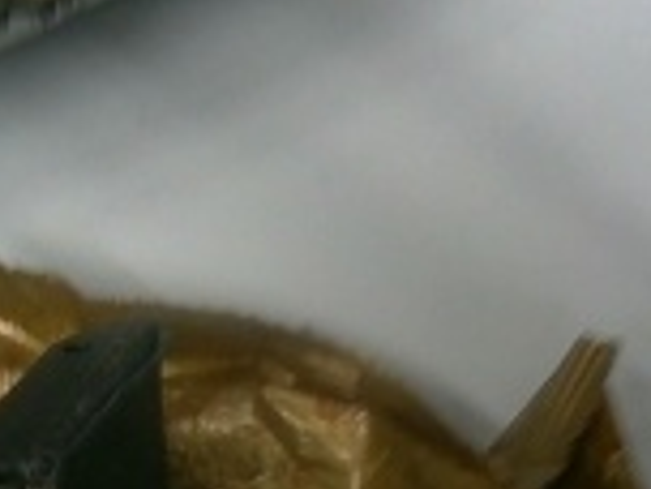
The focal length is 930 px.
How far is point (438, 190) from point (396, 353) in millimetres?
25

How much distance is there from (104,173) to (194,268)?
2.0 centimetres

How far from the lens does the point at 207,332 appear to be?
0.100m

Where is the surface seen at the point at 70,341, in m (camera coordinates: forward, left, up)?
(0.087, 0.024, -0.009)

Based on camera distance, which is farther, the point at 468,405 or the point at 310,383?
the point at 468,405

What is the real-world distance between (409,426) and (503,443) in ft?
0.056

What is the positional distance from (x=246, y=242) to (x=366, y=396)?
0.041 metres

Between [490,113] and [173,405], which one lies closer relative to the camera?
[173,405]

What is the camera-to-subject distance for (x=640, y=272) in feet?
0.433

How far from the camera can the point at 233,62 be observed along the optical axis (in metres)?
0.147

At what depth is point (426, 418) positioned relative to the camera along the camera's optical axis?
0.102 metres

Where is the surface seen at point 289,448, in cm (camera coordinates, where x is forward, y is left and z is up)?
(9.8, 0.4, -2.2)

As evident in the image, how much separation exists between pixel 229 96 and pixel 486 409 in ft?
0.199

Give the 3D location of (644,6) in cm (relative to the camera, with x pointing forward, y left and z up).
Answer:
(14.7, -5.0, 3.7)

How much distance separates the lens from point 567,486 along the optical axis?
96 millimetres

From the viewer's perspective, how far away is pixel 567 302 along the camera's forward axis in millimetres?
131

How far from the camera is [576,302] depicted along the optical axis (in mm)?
131

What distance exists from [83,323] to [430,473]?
41 mm

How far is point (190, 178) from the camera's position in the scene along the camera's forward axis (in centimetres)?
14.0

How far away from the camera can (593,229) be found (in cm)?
13.5

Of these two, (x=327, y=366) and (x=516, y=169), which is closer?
(x=327, y=366)

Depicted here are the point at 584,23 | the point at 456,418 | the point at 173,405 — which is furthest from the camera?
the point at 584,23

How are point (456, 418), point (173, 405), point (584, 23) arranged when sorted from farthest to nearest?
1. point (584, 23)
2. point (456, 418)
3. point (173, 405)
